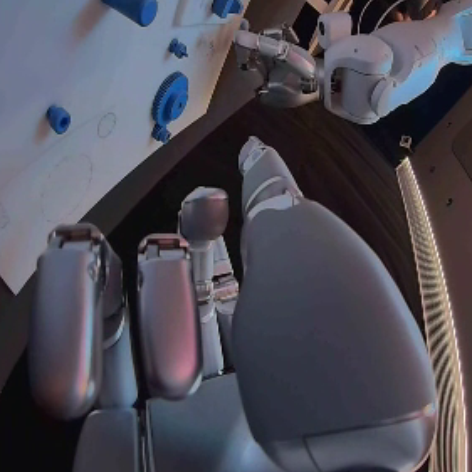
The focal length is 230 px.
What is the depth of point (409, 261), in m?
1.942
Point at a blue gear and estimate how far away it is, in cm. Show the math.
Location: (170, 99)
Edge pixels: (153, 135), (183, 73)
Size in pixels = √((183 - 153)² + (135 - 73)²) = 69 px
Real size ≈ 7.7 cm
Distance = focal length · real size / size in pixels = 230 · 7.7 / 69 = 25.7 cm
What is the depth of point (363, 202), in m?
1.715
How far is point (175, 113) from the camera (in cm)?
27.0
